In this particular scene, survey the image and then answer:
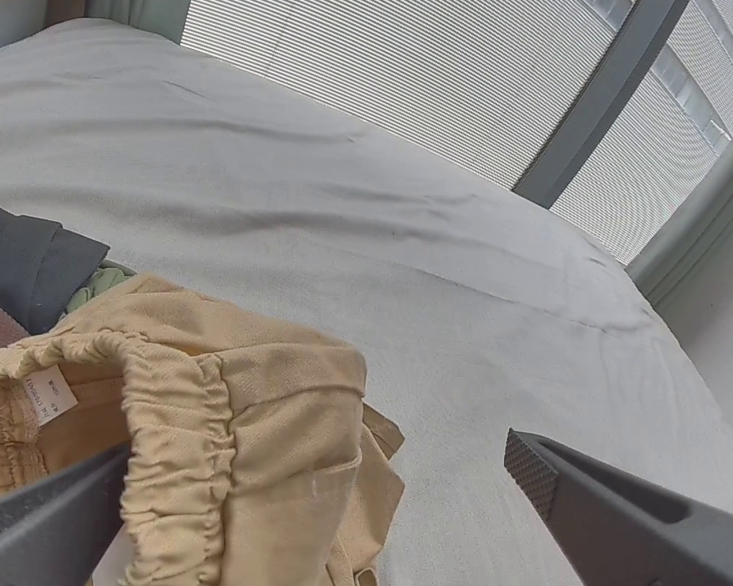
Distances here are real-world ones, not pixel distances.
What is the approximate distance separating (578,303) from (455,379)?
1.698ft

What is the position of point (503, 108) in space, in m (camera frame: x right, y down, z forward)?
(0.500, -0.641, 1.197)

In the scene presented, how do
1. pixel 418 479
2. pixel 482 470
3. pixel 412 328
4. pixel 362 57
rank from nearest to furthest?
pixel 418 479
pixel 482 470
pixel 412 328
pixel 362 57

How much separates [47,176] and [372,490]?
40.2cm

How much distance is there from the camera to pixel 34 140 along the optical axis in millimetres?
296

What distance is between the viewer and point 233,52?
902 millimetres

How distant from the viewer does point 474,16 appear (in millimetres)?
956

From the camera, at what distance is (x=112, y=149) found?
35.6 cm

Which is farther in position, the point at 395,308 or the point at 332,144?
the point at 332,144

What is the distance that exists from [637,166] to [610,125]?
29.1cm

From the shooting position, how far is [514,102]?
3.887 ft

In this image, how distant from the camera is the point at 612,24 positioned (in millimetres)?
1008

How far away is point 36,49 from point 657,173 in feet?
6.793

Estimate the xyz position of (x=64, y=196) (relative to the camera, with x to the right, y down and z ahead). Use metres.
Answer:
(-0.285, -0.087, 0.276)

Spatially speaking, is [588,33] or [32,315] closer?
[32,315]

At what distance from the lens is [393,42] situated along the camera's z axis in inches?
38.61

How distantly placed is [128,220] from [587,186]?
5.139ft

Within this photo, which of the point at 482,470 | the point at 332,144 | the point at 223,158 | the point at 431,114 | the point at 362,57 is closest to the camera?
the point at 482,470

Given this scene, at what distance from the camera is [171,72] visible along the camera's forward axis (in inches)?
23.58

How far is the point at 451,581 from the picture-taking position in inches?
9.38

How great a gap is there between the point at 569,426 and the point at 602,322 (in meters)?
0.425

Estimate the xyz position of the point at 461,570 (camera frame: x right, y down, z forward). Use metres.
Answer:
(0.077, 0.212, 0.248)
